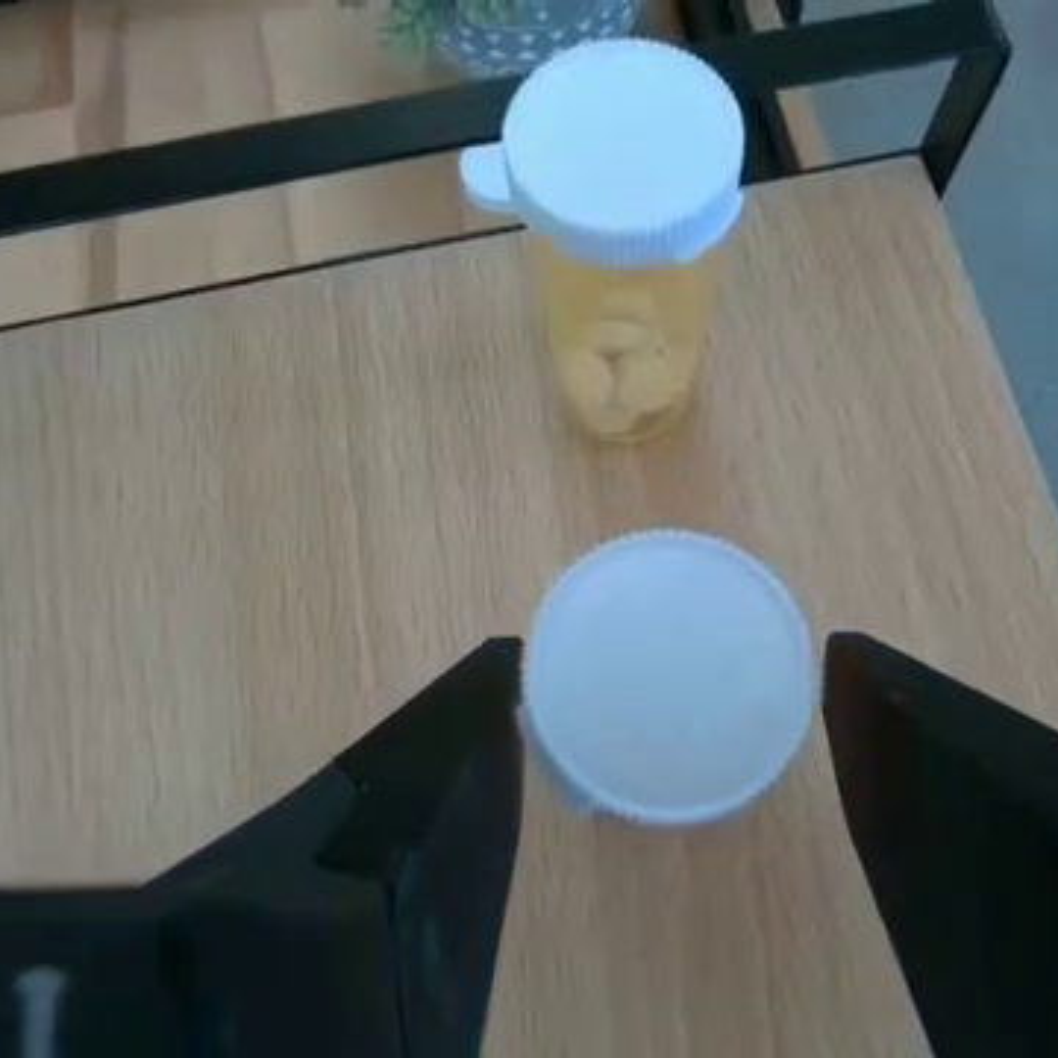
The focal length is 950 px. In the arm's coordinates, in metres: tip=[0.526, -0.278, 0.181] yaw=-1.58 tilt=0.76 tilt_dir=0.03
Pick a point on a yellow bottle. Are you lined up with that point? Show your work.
Yellow bottle: pixel (621, 251)
Going straight down, the gripper lands at: (683, 689)
Offset right in the picture ≈ -0.006 m
Offset up in the picture ≈ 0.045 m
Picture right, in the arm's axes = (cos(yaw), sin(yaw)) = (cos(-1.58), sin(-1.58)) = (-0.009, -1.000)
Picture up, in the arm's axes = (-sin(yaw), cos(yaw)) = (1.000, -0.009)
Move = offset right × picture right + offset up × picture up = -0.006 × (-0.009, -1.000) + 0.045 × (1.000, -0.009) = (0.045, 0.006) m
Goal = tip + move = (0.526, -0.278) + (0.045, 0.006) = (0.571, -0.272) m
Distance to move = √(0.045² + 0.006²) = 0.045 m
Lined up (within 0.02 m)? 0.045 ≥ 0.02, so no
